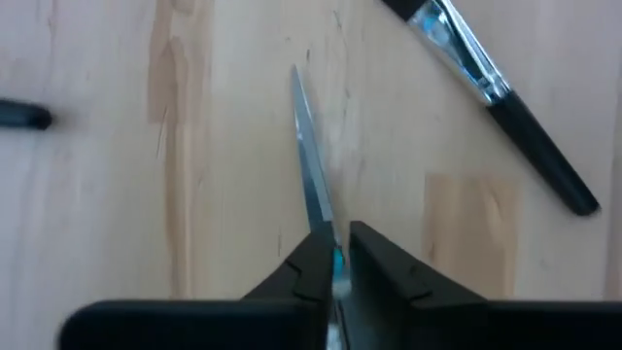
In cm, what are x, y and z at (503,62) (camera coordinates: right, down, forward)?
(8.0, -4.8, 13.0)

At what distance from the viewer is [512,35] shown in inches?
5.13

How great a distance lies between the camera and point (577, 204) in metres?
0.131

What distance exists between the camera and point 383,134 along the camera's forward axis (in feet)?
0.416

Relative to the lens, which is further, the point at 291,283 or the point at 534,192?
the point at 534,192

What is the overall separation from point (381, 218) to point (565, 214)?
0.272ft

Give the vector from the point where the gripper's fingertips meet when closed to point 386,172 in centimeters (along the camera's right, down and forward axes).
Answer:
(1.9, -2.1, 1.8)

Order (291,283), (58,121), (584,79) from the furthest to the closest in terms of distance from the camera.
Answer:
(584,79) > (58,121) > (291,283)

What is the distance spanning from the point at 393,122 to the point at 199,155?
7.7 cm

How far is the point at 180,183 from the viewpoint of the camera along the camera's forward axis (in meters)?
0.120

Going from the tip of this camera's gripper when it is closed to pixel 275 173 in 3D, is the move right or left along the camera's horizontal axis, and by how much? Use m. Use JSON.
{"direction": "left", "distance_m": 0.025}

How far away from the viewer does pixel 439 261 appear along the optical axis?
0.132 meters

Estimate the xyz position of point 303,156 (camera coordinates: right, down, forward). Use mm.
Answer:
(-4, -9, 123)

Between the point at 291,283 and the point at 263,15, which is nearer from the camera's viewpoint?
the point at 291,283

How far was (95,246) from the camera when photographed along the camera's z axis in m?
0.118

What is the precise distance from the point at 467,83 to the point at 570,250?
8.8cm

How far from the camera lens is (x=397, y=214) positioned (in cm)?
12.9

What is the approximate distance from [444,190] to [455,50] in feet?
0.184

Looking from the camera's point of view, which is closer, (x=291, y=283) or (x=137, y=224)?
(x=291, y=283)

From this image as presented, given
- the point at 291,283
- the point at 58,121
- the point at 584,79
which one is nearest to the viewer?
the point at 291,283

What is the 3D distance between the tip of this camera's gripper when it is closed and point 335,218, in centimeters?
1.7

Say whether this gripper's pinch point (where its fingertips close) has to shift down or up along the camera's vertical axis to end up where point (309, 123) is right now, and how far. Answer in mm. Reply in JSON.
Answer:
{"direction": "up", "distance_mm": 40}

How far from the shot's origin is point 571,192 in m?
0.130

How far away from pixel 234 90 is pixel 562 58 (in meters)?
0.138

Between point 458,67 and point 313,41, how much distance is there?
5.9 cm

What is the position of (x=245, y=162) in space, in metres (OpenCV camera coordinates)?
(-0.026, -0.006, 0.122)

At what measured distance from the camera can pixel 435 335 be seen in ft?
0.157
